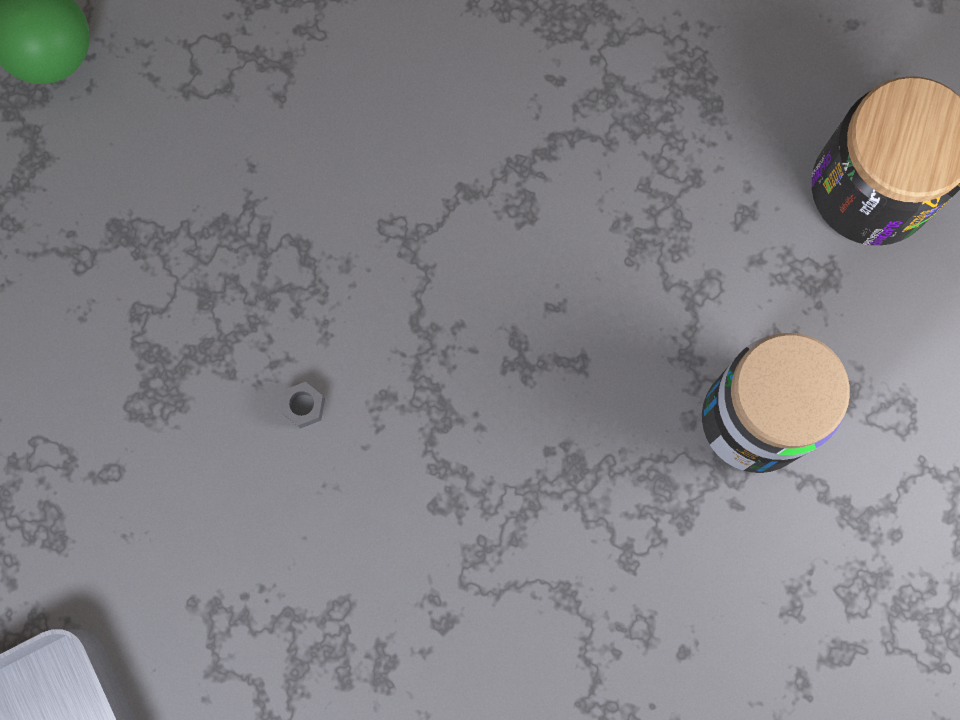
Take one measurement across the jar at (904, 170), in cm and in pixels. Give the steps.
Actual span ≈ 8.2 cm
Edges: (847, 113), (941, 207)
Span in pixels = √((941 − 847)² + (207 − 113)²) = 133 px
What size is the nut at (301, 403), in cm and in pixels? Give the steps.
Actual span ≈ 3.1 cm
Edges: (284, 390), (321, 419)
Span in pixels = √((321 − 284)² + (419 − 390)²) = 47 px
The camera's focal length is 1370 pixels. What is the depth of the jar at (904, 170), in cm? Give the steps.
Distance = focal length × actual span ÷ span in pixels = 1370 × 8.2 ÷ 133 = 84.5 cm
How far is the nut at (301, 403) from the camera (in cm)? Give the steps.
Distance = focal length × actual span ÷ span in pixels = 1370 × 3.1 ÷ 47 = 90.4 cm
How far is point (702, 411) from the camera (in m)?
0.899
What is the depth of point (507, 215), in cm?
93.6
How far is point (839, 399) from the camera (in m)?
0.791
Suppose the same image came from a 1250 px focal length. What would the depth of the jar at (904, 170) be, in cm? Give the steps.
Distance = focal length × actual span ÷ span in pixels = 1250 × 8.2 ÷ 133 = 77.1 cm
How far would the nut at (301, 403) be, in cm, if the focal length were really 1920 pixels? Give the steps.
Distance = focal length × actual span ÷ span in pixels = 1920 × 3.1 ÷ 47 = 126.6 cm
